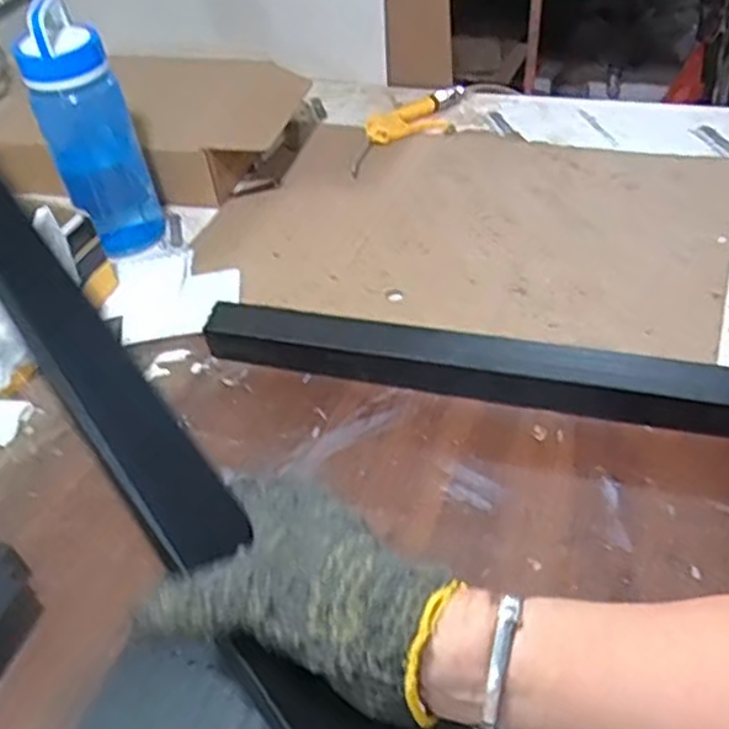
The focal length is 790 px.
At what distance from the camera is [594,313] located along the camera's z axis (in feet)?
2.756

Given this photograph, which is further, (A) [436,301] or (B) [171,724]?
(A) [436,301]

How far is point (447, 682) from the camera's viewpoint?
0.298 meters

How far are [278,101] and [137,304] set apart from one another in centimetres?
47.6

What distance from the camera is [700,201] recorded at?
3.269ft

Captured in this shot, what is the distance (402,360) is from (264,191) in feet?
1.554

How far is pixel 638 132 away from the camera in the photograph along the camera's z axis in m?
1.133

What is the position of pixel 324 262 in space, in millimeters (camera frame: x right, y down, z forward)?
(-48, -121, 951)

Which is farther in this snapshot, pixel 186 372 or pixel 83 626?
pixel 186 372

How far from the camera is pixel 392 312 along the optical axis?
873 millimetres

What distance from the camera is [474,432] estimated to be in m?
0.718

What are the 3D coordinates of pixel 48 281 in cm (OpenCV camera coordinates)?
(-16.5, -4.3, 41.7)

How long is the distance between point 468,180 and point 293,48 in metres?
0.521

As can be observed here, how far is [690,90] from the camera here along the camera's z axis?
2.098 m

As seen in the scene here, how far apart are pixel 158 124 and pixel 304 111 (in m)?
0.236

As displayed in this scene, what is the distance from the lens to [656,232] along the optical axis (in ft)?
3.104

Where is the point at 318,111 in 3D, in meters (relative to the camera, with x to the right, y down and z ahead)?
(-0.074, -0.408, 1.292)

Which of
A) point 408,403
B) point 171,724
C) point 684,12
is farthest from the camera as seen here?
point 684,12

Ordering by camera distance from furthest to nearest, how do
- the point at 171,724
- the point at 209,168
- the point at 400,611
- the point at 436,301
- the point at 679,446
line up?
the point at 209,168, the point at 436,301, the point at 679,446, the point at 171,724, the point at 400,611

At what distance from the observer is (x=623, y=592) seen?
0.586 m

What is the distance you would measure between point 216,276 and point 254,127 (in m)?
0.389

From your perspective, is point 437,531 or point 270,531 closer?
point 270,531

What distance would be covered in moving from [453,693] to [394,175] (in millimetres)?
890
